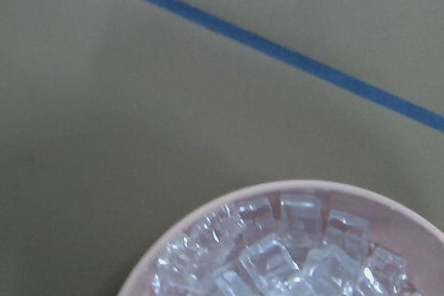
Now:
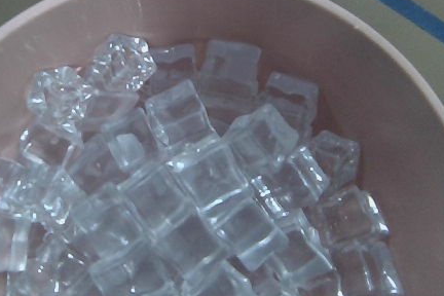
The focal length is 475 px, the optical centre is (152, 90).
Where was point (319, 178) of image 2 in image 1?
[380, 291]
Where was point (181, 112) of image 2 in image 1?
[270, 259]
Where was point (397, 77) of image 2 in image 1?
[427, 233]
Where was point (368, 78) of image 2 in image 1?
[406, 228]
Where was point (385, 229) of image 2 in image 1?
out of view
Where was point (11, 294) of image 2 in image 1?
out of view
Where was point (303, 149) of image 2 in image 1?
[365, 269]
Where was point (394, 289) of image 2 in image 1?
out of view
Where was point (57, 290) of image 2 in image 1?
out of view
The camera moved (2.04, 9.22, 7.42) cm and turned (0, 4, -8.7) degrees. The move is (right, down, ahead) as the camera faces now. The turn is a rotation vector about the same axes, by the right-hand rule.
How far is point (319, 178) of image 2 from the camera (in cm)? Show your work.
Same point in image 1: (380, 291)
Lens distortion: small
Without the rotation = (380, 291) rotated by (0, -4, 8.7) degrees = (309, 314)
Parallax in y = 314 - 178 = 136 px
Pixels from centre = 314 - 90 = 224 px
Depth = (focal length · move down - pixels from centre · move ahead) / parallax = (475 · 9.22 - 224 · 7.42) / 136 = (4379.5 - 1662.08) / 136 = 2717.42 / 136 = 20.0 cm
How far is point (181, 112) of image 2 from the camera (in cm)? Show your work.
Same point in image 1: (270, 259)
Lens distortion: small
Without the rotation = (270, 259) rotated by (0, -4, 8.7) degrees = (209, 270)
Parallax in y = 270 - 112 = 158 px
Pixels from centre = 270 - 90 = 180 px
Depth = (focal length · move down - pixels from centre · move ahead) / parallax = (475 · 9.22 - 180 · 7.42) / 158 = (4379.5 - 1335.6) / 158 = 3043.9 / 158 = 19.3 cm
